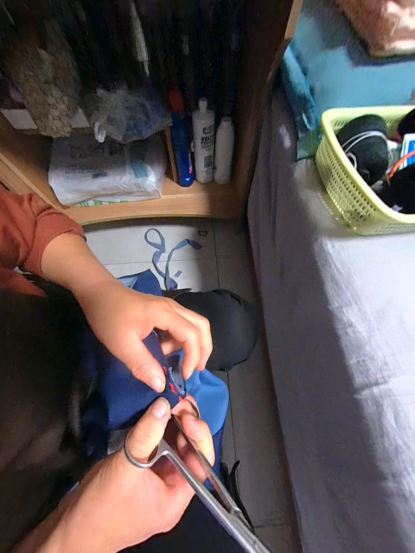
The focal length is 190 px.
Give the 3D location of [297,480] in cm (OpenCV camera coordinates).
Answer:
(17.0, 38.7, 35.0)

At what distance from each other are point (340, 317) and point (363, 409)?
100 mm

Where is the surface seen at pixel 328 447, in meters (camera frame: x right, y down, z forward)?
(0.229, 0.324, 0.351)

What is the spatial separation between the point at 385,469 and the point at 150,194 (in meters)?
0.840

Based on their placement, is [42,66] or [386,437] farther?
[42,66]

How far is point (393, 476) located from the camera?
0.579 feet

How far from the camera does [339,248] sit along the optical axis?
0.263 metres

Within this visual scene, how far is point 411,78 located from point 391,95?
0.100 ft

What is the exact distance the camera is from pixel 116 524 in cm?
12.3

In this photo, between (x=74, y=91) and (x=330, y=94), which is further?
(x=74, y=91)

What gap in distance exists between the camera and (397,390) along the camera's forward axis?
0.193 meters

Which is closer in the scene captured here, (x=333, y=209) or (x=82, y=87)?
(x=333, y=209)

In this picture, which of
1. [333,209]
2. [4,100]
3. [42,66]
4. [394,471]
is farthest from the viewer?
[4,100]

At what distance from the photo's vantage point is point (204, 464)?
147 millimetres

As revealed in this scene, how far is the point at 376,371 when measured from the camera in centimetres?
20.5

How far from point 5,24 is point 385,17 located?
0.680 m

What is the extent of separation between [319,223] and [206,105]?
51.6 cm

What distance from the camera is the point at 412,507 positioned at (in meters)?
0.166

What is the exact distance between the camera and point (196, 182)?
30.71 inches

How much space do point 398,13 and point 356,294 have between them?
38.0 centimetres

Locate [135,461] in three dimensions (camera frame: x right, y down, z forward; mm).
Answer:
(-51, 131, 131)

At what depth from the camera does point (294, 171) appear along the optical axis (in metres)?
0.344

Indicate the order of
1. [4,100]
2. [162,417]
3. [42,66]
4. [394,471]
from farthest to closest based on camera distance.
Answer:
[4,100]
[42,66]
[394,471]
[162,417]
